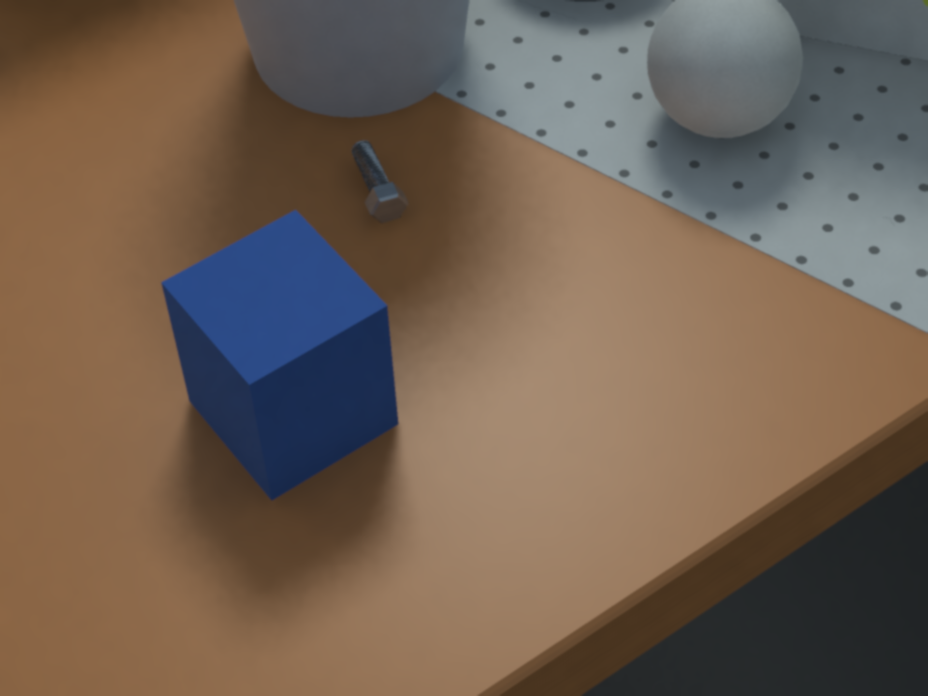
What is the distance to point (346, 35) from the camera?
0.495 meters

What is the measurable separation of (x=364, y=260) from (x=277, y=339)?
0.078 meters

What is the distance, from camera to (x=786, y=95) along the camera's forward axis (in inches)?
19.48

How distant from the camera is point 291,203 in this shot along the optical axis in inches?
19.88

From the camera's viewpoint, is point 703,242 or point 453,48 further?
point 453,48

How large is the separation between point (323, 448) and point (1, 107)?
0.527ft

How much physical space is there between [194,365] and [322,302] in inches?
1.53

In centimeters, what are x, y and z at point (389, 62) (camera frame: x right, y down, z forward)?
(-2.0, -7.7, 50.8)

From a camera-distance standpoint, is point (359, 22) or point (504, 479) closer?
point (504, 479)

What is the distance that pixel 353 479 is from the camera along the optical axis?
447 millimetres

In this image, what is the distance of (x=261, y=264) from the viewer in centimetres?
43.2

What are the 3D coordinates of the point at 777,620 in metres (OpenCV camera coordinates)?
(0.251, 0.218, 1.507)

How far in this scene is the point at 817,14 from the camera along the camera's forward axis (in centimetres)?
53.1

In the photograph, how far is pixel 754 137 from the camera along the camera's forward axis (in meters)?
0.515

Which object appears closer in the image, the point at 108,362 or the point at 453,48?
the point at 108,362

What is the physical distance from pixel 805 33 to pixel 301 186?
0.498ft

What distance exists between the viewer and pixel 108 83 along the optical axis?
0.537m
